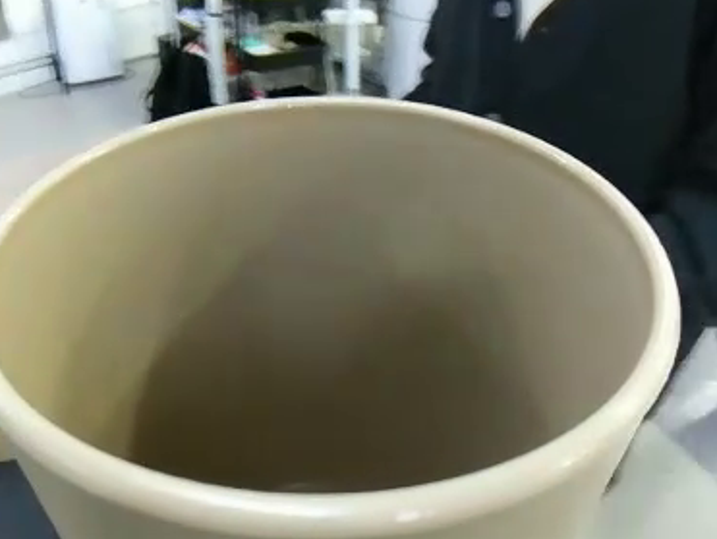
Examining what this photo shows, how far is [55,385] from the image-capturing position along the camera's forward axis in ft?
0.31

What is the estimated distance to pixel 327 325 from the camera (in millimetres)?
129

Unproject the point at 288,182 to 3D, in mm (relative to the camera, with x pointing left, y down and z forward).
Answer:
(11, -15, 115)

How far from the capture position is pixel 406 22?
3.00 metres

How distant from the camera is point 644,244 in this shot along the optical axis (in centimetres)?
8.0

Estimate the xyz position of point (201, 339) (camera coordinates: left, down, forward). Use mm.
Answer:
(28, 12, 124)

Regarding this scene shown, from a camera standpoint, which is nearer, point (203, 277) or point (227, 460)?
point (203, 277)

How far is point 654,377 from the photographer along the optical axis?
2.54 inches

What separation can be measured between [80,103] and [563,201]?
384.2cm

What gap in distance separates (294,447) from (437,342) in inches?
1.72

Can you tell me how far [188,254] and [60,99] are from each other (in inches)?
154.61

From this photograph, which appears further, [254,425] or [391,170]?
[254,425]

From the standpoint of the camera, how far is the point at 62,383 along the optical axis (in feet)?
0.32

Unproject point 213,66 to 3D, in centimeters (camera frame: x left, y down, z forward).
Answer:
(62.7, -91.3, 297.2)

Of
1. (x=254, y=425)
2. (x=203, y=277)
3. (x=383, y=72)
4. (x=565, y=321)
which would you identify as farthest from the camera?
(x=383, y=72)

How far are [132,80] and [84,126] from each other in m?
0.67

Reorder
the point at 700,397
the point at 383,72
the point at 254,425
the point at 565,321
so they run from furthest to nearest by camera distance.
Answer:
the point at 383,72 → the point at 700,397 → the point at 254,425 → the point at 565,321

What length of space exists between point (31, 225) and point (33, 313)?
0.48 inches

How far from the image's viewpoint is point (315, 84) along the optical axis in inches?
123.49

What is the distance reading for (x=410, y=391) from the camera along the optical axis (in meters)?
0.13

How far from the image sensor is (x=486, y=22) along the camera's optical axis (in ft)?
2.00

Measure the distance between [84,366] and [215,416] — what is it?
37 mm

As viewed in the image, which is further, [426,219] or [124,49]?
[124,49]
